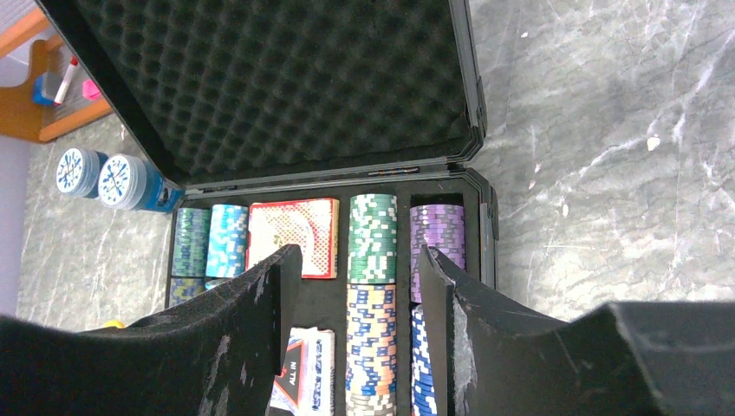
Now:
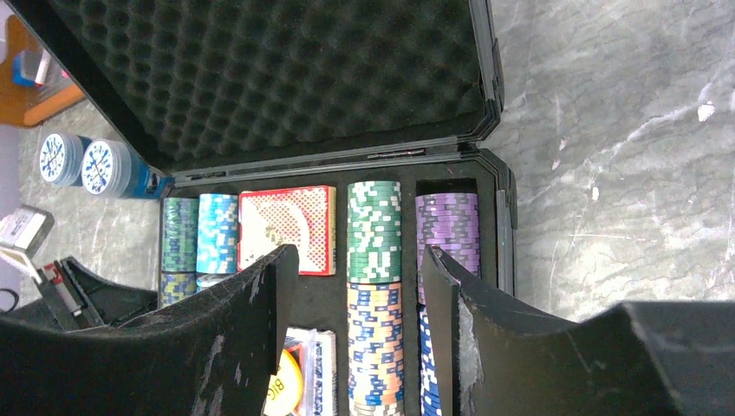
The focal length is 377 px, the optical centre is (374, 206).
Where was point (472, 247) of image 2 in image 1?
[459, 252]
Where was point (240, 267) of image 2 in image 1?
[247, 270]
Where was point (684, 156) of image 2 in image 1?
[637, 179]
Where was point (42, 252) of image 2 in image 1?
[44, 263]
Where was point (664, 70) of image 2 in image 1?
[619, 108]
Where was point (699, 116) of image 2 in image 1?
[649, 146]
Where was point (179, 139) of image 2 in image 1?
[196, 155]
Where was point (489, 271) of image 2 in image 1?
[473, 274]
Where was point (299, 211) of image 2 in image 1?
[305, 221]
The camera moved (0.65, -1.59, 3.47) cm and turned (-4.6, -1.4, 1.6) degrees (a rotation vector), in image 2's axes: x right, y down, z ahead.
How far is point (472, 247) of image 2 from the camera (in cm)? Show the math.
Match in image 1: (459, 252)
Lens distortion: small
Without the rotation = (459, 252) rotated by (4.6, 1.4, -1.6) degrees = (469, 219)
Shift in y = 219 - 247 = -28 px
Pixels from centre = 219 - 206 = 13 px
Depth = (focal length * move down - pixels from centre * move ahead) / shift = (377 * (-1.59) - 13 * 3.47) / (-28) = (-599.43 - 45.11) / (-28) = -644.54 / (-28) = 23.0 cm
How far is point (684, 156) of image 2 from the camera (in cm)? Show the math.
Match in image 1: (637, 179)
Lens distortion: small
Without the rotation = (637, 179) rotated by (4.6, 1.4, -1.6) degrees = (652, 140)
Shift in x = 652 - 684 = -32 px
Pixels from centre = 652 - 374 = 278 px
Depth = (focal length * move right - pixels from centre * move ahead) / shift = (377 * 0.65 - 278 * 3.47) / (-32) = (245.05 - 964.66) / (-32) = -719.61 / (-32) = 22.5 cm
